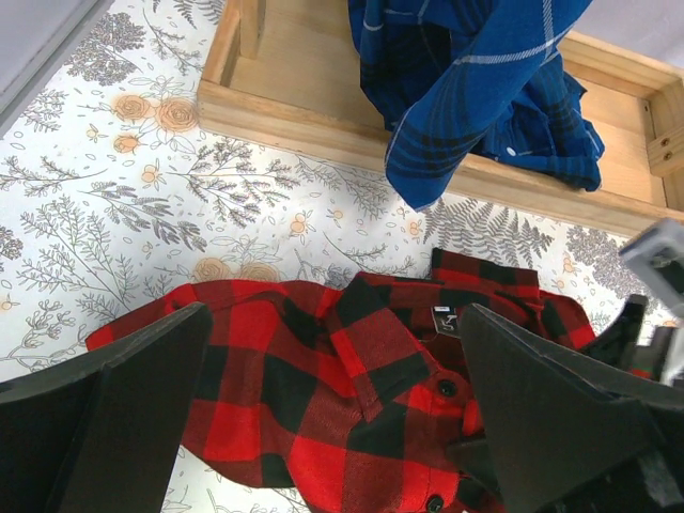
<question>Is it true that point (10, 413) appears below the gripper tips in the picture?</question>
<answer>Yes.</answer>
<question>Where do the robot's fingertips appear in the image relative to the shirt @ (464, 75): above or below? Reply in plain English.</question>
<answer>In the image, the robot's fingertips are below the shirt @ (464, 75).</answer>
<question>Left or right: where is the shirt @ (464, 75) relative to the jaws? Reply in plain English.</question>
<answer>I'm going with right.</answer>
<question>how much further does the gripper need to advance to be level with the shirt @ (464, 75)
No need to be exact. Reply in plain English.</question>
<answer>5 in forward.</answer>
